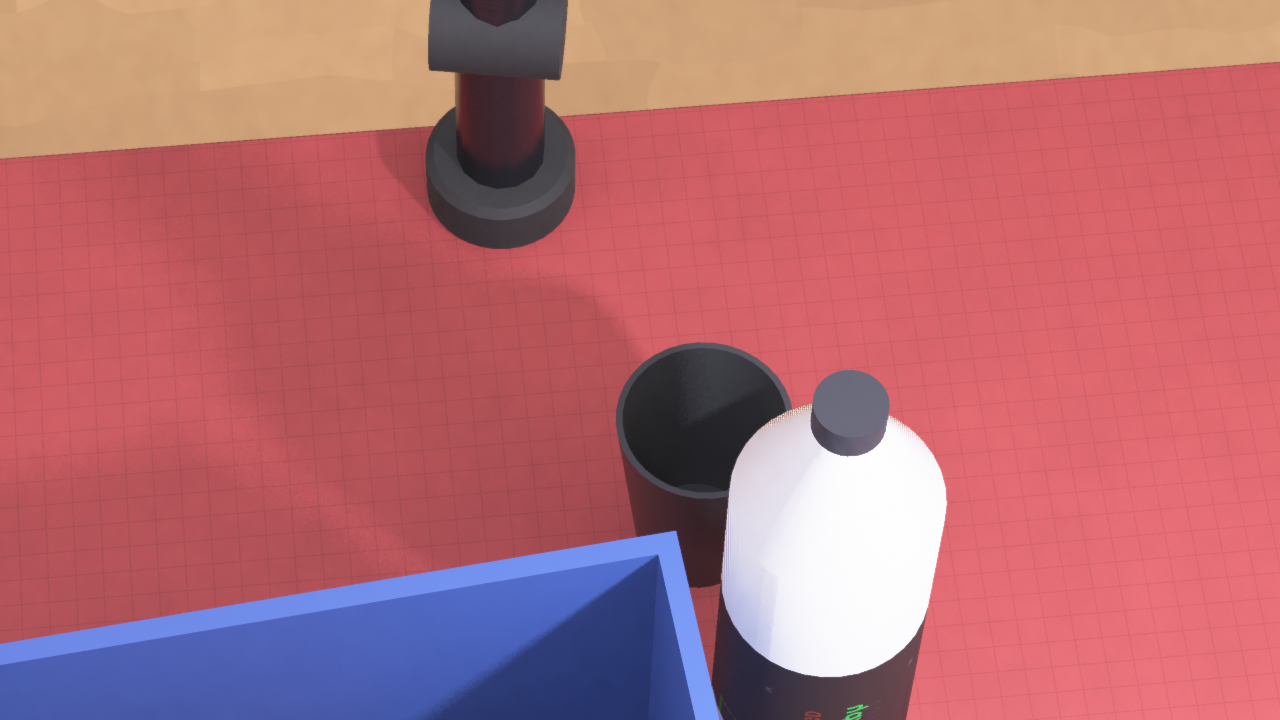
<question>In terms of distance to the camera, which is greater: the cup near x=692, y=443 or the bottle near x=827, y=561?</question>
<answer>The cup</answer>
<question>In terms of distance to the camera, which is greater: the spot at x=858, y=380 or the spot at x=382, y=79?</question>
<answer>The spot at x=382, y=79</answer>
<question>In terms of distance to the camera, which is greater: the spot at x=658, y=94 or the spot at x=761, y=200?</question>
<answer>The spot at x=658, y=94</answer>
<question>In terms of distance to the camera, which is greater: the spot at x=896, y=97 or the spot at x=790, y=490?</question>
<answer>The spot at x=896, y=97</answer>
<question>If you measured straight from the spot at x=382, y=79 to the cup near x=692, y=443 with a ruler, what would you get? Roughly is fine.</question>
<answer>1.1 m</answer>
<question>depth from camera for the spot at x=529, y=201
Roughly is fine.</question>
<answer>2.0 m</answer>
